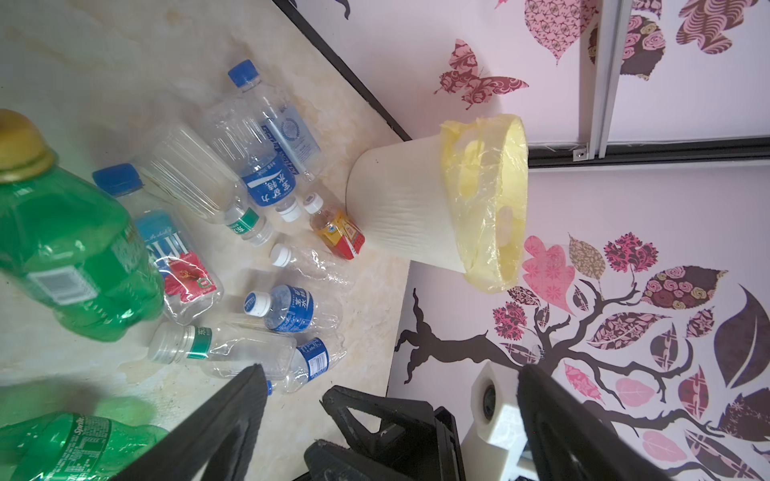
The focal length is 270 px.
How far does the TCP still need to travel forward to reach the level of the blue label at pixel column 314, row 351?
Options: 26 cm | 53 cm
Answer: 26 cm
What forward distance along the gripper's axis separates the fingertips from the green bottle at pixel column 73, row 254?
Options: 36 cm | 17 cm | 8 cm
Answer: 8 cm
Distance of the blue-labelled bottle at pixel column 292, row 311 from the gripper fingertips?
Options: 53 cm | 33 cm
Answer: 33 cm
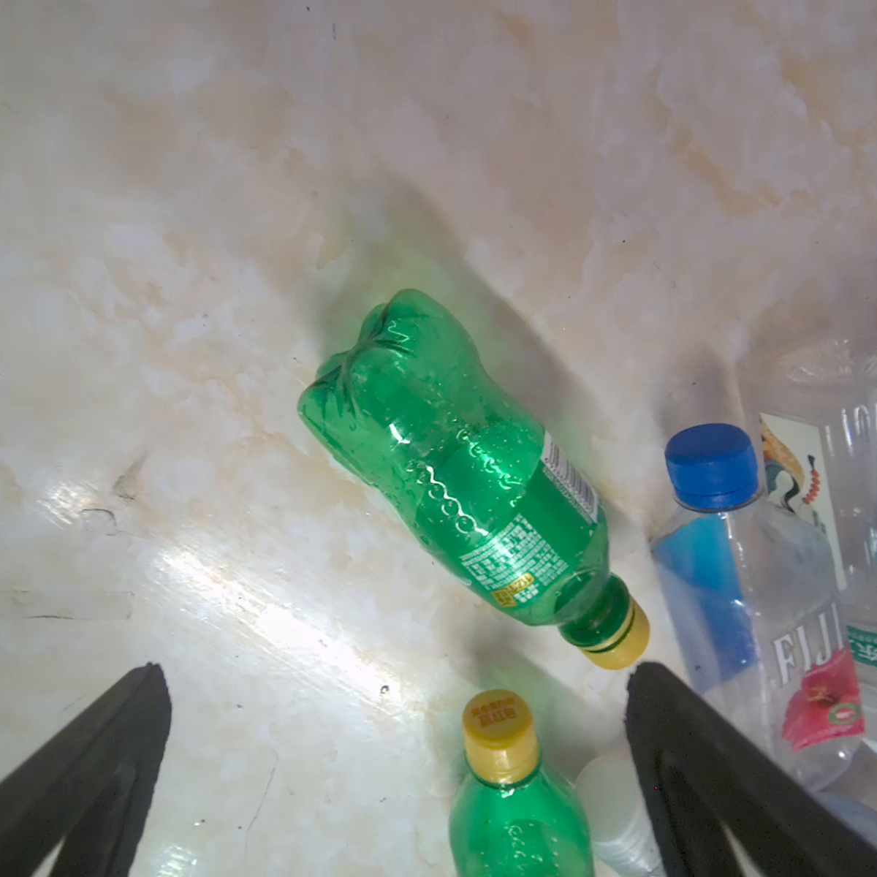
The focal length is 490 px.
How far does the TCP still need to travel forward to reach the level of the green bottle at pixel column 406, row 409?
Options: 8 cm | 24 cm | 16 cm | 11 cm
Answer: 8 cm
